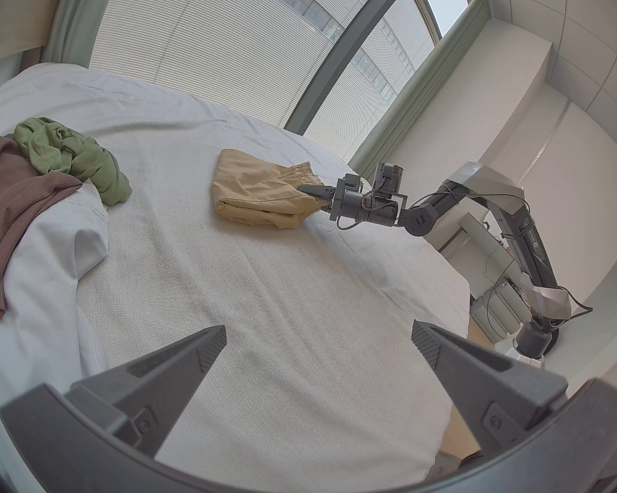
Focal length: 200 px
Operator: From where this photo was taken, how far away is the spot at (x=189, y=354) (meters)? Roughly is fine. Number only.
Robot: 0.07
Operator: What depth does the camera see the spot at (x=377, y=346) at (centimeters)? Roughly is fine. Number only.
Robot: 30
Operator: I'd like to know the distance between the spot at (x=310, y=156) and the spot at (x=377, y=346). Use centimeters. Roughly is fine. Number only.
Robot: 91
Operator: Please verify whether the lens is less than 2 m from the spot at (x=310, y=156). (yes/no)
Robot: Yes.
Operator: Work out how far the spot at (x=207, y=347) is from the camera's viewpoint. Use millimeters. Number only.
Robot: 82
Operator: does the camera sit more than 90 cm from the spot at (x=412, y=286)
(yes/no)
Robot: No.
